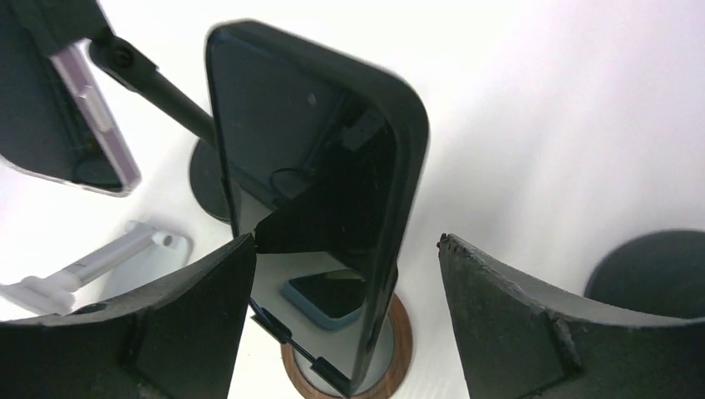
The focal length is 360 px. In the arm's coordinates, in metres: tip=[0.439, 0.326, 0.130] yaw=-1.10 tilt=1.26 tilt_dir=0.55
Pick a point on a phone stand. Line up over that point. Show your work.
Phone stand: at (390, 363)
Where the gripper would land: (346, 241)
Error right in the image ≈ 0.001 m
Error up in the image ≈ -0.053 m
Image right, in the arm's axes = (cos(yaw), sin(yaw)) = (cos(-1.10), sin(-1.10)) = (0.454, -0.891)
Image up, in the arm's axes = (-sin(yaw), cos(yaw)) = (0.891, 0.454)
Move = error right × image right + error up × image up = 0.001 × (0.454, -0.891) + (-0.053) × (0.891, 0.454) = (-0.047, -0.025) m
Goal = tip + move = (0.439, 0.326) + (-0.047, -0.025) = (0.392, 0.301) m
Distance to move = √((-0.047)² + (-0.025)²) = 0.053 m
Lined up before moving (within 0.02 m)? 0.053 ≥ 0.02, so no
